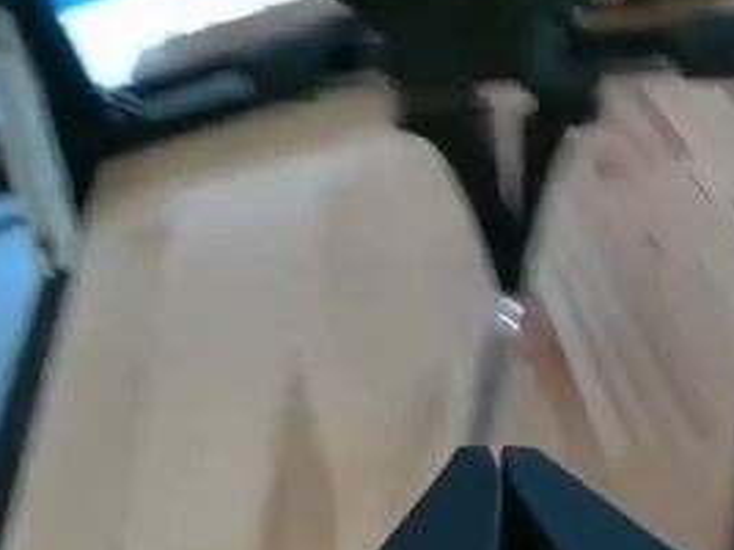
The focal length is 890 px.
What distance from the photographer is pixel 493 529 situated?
7.8 centimetres

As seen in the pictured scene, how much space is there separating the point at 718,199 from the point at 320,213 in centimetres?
19.3

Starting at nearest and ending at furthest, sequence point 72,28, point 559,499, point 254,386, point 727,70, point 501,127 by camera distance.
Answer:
point 559,499, point 727,70, point 501,127, point 254,386, point 72,28

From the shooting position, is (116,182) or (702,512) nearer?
(702,512)

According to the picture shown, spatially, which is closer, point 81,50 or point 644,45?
point 644,45

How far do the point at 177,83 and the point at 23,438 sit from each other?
0.284 m

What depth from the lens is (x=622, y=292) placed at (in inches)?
13.63

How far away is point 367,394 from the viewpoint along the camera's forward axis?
1.140 feet

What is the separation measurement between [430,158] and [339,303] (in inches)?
4.38

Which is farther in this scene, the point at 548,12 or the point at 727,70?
the point at 727,70

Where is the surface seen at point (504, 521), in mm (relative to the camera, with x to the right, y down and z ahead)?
(13, 23, 81)

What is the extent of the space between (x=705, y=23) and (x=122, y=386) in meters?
0.279

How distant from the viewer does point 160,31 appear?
0.718 metres

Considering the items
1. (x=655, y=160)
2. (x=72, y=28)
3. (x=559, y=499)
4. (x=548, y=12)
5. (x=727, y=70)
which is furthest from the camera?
(x=72, y=28)

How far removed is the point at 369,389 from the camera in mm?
350

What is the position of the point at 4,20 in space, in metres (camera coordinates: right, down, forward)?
(-0.201, -0.140, 0.516)

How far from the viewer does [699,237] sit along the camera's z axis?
1.172 ft

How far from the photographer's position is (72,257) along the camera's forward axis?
0.499 m

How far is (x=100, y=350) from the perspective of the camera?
0.427 m

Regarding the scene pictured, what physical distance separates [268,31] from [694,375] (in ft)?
1.371

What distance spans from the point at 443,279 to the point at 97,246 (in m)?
0.216

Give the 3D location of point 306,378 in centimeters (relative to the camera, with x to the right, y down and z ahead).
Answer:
(-2.4, 4.3, 36.7)

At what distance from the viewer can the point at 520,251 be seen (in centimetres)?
33.2
